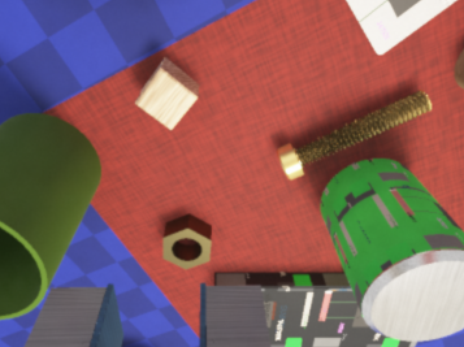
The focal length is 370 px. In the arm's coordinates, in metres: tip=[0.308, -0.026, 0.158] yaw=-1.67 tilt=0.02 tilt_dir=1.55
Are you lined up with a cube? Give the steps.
Cube: at (168, 94)
Spot straight below the gripper: (191, 105)
Offset right in the image ~ -0.013 m
Offset up in the image ~ 0.008 m
Image right, in the arm's axes = (cos(yaw), sin(yaw)) = (cos(-1.67), sin(-1.67)) = (-0.099, -0.995)
Image up, in the arm's axes = (-sin(yaw), cos(yaw)) = (0.995, -0.099)
Move = offset right * image right + offset up * image up = -0.013 * (-0.099, -0.995) + 0.008 * (0.995, -0.099) = (0.009, 0.012) m
Target = tip + move = (0.308, -0.026) + (0.009, 0.012) = (0.317, -0.014) m
Distance to move = sqrt(0.009**2 + 0.012**2) = 0.015 m
Lined up (within 0.02 m)? 0.015 < 0.02, so yes
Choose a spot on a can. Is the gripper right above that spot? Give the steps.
Can: at (404, 254)
Spot straight below the gripper: (191, 105)
Offset right in the image ~ 0.116 m
Offset up in the image ~ -0.054 m
Image right, in the arm's axes = (cos(yaw), sin(yaw)) = (cos(-1.67), sin(-1.67)) = (-0.099, -0.995)
Image up, in the arm's axes = (-sin(yaw), cos(yaw)) = (0.995, -0.099)
Move = offset right * image right + offset up * image up = 0.116 * (-0.099, -0.995) + (-0.054) * (0.995, -0.099) = (-0.065, -0.110) m
Target = tip + move = (0.308, -0.026) + (-0.065, -0.110) = (0.243, -0.136) m
Distance to move = sqrt((-0.065)**2 + (-0.110)**2) = 0.128 m
Lined up (within 0.02 m)? 0.128 >= 0.02, so no
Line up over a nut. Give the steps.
Nut: at (186, 251)
Spot straight below the gripper: (191, 105)
Offset right in the image ~ -0.009 m
Offset up in the image ~ -0.136 m
Image right, in the arm's axes = (cos(yaw), sin(yaw)) = (cos(-1.67), sin(-1.67)) = (-0.099, -0.995)
Image up, in the arm's axes = (-sin(yaw), cos(yaw)) = (0.995, -0.099)
Move = offset right * image right + offset up * image up = -0.009 * (-0.099, -0.995) + (-0.136) * (0.995, -0.099) = (-0.134, 0.022) m
Target = tip + move = (0.308, -0.026) + (-0.134, 0.022) = (0.174, -0.004) m
Distance to move = sqrt((-0.134)**2 + 0.022**2) = 0.136 m
Lined up already (within 0.02 m)? 0.136 >= 0.02, so no
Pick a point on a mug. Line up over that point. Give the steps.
Mug: at (0, 186)
Spot straight below the gripper: (191, 105)
Offset right in the image ~ -0.094 m
Offset up in the image ~ -0.019 m
Image right, in the arm's axes = (cos(yaw), sin(yaw)) = (cos(-1.67), sin(-1.67)) = (-0.099, -0.995)
Image up, in the arm's axes = (-sin(yaw), cos(yaw)) = (0.995, -0.099)
Move = offset right * image right + offset up * image up = -0.094 * (-0.099, -0.995) + (-0.019) * (0.995, -0.099) = (-0.010, 0.095) m
Target = tip + move = (0.308, -0.026) + (-0.010, 0.095) = (0.298, 0.069) m
Distance to move = sqrt((-0.010)**2 + 0.095**2) = 0.096 m
Lined up already (within 0.02 m)? 0.096 >= 0.02, so no
